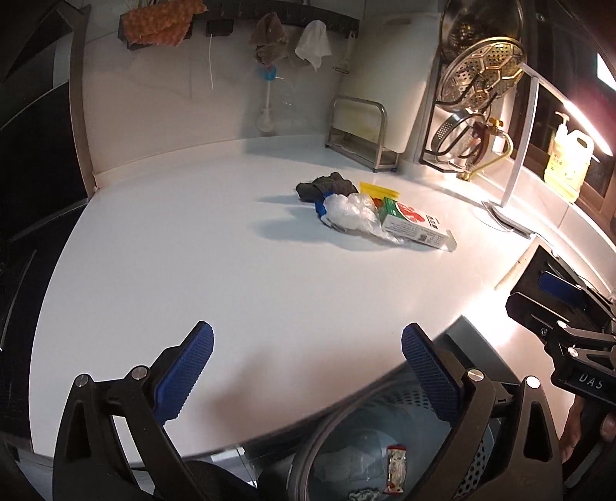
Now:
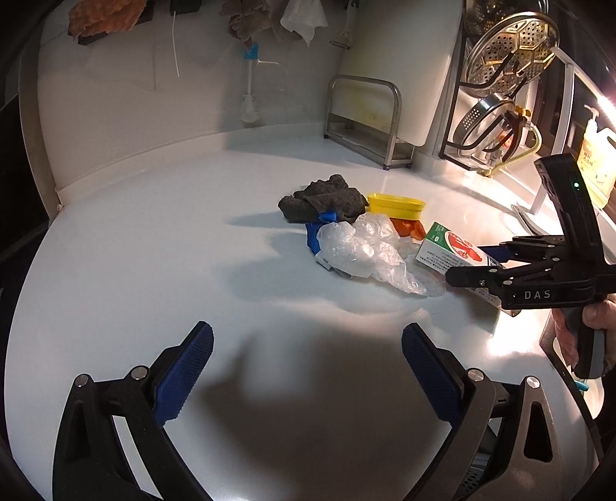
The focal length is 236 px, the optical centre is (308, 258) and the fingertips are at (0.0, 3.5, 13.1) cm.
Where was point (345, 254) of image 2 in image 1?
[341, 211]
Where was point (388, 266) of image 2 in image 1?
[368, 221]
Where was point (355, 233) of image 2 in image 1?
[347, 200]
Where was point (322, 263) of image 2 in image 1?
[326, 222]
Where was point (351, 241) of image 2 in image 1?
[345, 203]
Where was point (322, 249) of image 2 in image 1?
[327, 210]
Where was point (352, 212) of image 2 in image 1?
[346, 193]
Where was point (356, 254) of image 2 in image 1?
[348, 211]
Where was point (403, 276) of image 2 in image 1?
[379, 228]
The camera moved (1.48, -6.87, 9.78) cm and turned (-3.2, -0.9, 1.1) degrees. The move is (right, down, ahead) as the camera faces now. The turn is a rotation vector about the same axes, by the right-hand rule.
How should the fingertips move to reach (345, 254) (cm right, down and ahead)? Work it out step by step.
Same point in image 1: (341, 211)
Lens distortion: small
With the camera's turn undone = (341, 211) rotated by (3.2, 0.9, -1.1) degrees = (344, 196)
Disparity in y = 196 − 254 = -58 px
Pixels from centre = 196 − 258 = -62 px
Depth = (focal length × move down − pixels from centre × move ahead) / disparity = (236 × (-6.87) − (-62) × 9.78) / (-58) = (-1621.32 − (-606.36)) / (-58) = -1014.96 / (-58) = 17.5 cm
Right of the camera = (x − centre x) × depth / focal length = (345 − 308) × 17.5 / 236 = 2.7 cm
Down from the camera = (y − centre y) × depth / focal length = (254 − 258) × 17.5 / 236 = -0.3 cm
From the fingertips = (right, down, depth) − fingertips = (2.7, -0.3, 17.5) − (0.0, 3.5, 13.1) = (2.7, -3.8, 4.4) cm
If I closed now, would that point be between the fingertips? no
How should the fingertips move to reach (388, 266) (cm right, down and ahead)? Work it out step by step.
Same point in image 1: (368, 221)
Lens distortion: small
With the camera's turn undone = (368, 221) rotated by (3.2, 0.9, -1.1) degrees = (372, 206)
Disparity in y = 206 − 266 = -60 px
Pixels from centre = 206 − 258 = -52 px
Depth = (focal length × move down − pixels from centre × move ahead) / disparity = (236 × (-6.87) − (-52) × 9.78) / (-60) = (-1621.32 − (-508.56)) / (-60) = -1112.76 / (-60) = 18.5 cm
Right of the camera ≈ 6.5 cm
Down from the camera ≈ 0.7 cm
From the fingertips = (right, down, depth) − fingertips = (6.5, 0.7, 18.5) − (0.0, 3.5, 13.1) = (6.5, -2.8, 5.4) cm
If I closed now, would that point be between the fingertips? no
